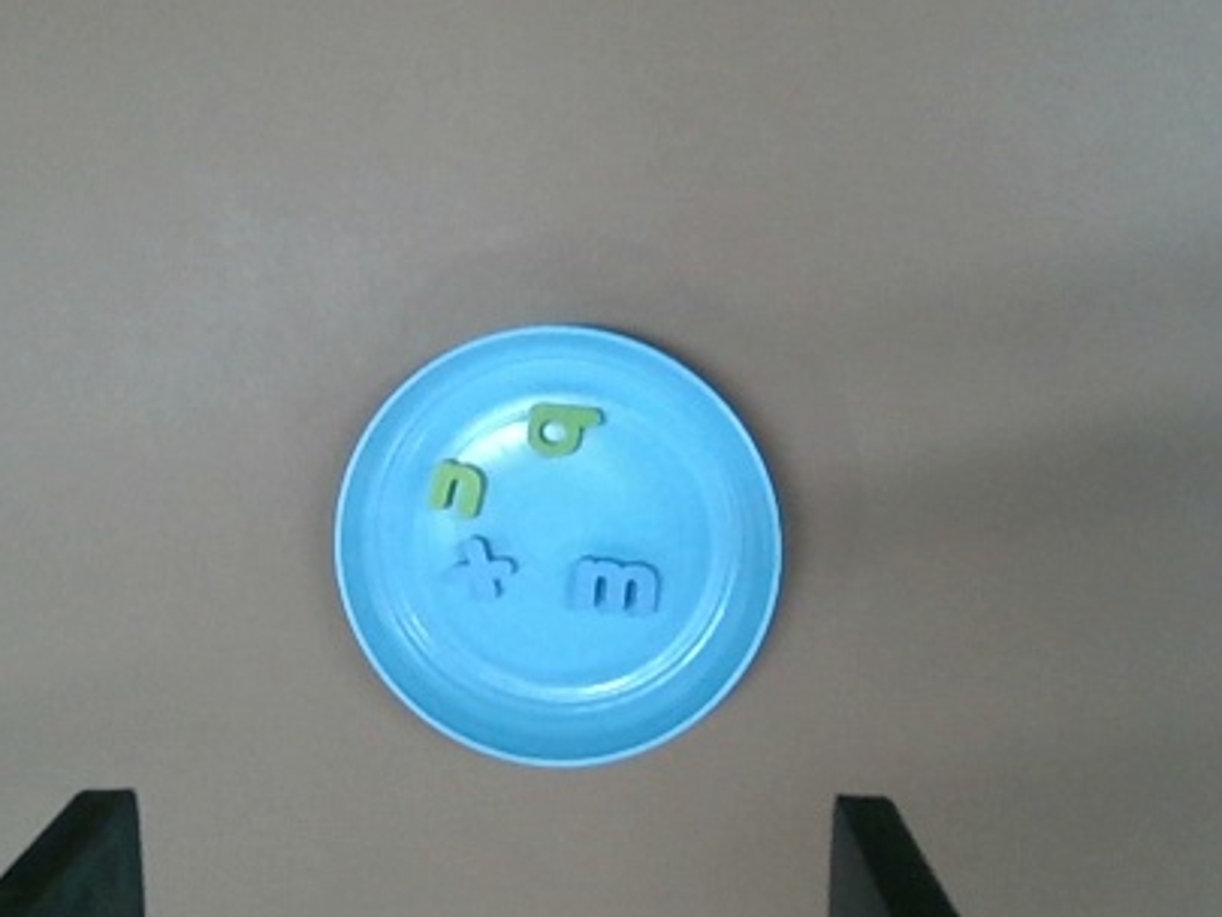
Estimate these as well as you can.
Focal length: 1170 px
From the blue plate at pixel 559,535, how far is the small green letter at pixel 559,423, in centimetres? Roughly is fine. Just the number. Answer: 5
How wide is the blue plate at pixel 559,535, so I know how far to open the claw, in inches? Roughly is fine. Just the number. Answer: 8
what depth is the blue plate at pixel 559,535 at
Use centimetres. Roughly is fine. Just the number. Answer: 54
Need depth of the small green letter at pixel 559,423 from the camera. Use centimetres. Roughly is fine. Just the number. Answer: 54
